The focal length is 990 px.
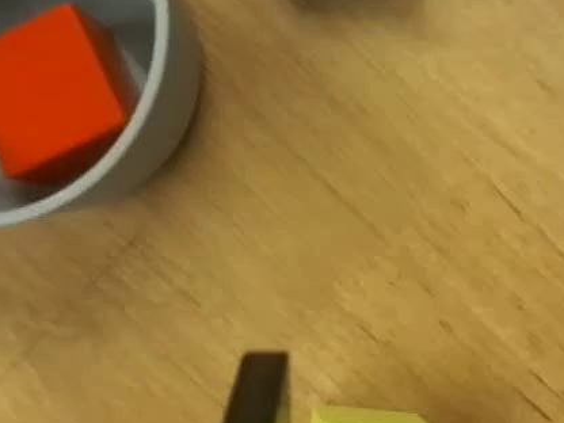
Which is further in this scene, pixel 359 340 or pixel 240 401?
pixel 359 340

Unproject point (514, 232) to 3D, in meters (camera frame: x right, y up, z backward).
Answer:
(0.061, -0.006, -0.258)

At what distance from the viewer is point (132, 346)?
0.895 ft

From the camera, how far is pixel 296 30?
0.269 meters

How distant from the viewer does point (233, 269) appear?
26.9 centimetres

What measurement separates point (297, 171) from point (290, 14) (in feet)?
0.137

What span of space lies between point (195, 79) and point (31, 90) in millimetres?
39

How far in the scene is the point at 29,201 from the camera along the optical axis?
25.5cm

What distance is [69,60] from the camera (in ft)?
0.800

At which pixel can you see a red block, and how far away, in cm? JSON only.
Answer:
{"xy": [41, 91], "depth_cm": 24.5}

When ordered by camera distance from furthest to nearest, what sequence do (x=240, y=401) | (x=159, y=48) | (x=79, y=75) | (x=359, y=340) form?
(x=359, y=340) → (x=79, y=75) → (x=159, y=48) → (x=240, y=401)

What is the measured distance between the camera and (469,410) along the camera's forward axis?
258 mm

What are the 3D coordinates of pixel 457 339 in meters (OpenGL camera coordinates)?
(0.047, -0.034, -0.259)

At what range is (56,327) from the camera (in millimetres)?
276

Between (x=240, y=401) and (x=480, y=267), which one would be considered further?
(x=480, y=267)

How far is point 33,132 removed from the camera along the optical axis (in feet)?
0.802

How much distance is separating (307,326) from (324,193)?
3.6 centimetres

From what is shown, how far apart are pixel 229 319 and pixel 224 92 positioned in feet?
0.200
